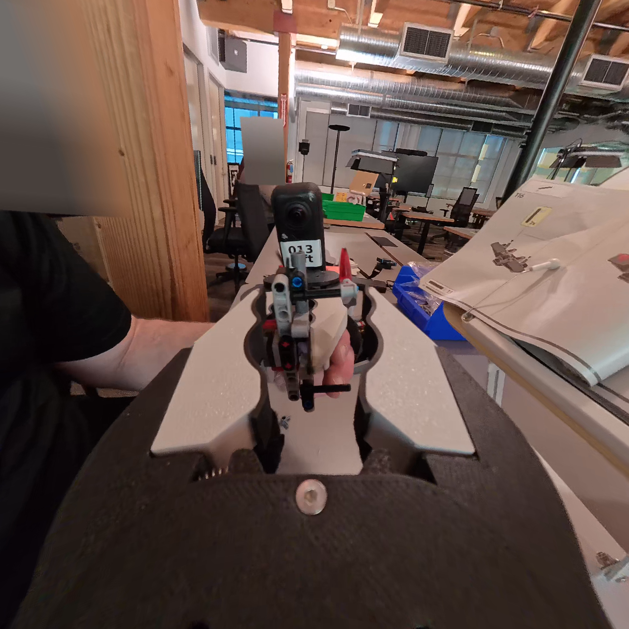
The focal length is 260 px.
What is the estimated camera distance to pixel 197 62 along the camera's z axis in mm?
3987

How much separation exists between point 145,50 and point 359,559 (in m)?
0.710

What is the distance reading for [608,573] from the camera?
0.218 m

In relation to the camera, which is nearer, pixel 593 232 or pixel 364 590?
pixel 364 590

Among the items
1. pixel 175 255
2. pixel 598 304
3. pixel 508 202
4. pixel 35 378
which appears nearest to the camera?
pixel 598 304

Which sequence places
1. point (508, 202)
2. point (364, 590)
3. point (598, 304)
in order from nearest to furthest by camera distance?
1. point (364, 590)
2. point (598, 304)
3. point (508, 202)

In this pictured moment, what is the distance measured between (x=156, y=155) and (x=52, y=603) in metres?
0.656

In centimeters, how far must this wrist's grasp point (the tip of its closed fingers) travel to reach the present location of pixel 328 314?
2.2

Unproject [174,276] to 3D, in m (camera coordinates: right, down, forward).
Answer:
(-0.337, -0.091, 0.636)

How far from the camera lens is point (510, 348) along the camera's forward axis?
0.741ft

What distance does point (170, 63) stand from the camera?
20.71 inches

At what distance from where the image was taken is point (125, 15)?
42.9cm

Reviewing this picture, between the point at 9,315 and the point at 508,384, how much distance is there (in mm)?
656

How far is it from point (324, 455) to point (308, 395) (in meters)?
0.200

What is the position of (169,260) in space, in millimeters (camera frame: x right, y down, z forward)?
(-337, -126, 615)

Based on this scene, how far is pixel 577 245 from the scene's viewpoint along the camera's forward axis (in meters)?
0.257

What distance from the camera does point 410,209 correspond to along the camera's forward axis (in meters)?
4.624

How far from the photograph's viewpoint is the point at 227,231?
1.970 metres

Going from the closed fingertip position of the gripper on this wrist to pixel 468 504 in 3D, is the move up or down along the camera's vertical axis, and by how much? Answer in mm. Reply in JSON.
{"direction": "down", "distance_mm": 52}

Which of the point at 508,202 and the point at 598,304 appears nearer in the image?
the point at 598,304

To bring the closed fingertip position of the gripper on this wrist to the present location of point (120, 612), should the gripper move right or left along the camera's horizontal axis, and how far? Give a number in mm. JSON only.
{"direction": "left", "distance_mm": 28}

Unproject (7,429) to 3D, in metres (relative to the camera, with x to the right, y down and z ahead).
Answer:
(-0.238, 0.089, 0.205)

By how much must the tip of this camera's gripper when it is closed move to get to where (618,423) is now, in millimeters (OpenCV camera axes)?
(182, 80, 6)

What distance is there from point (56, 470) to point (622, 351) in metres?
0.449

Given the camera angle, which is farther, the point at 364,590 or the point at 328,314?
the point at 328,314

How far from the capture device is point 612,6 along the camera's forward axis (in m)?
2.991

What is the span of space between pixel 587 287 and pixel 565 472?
262 mm
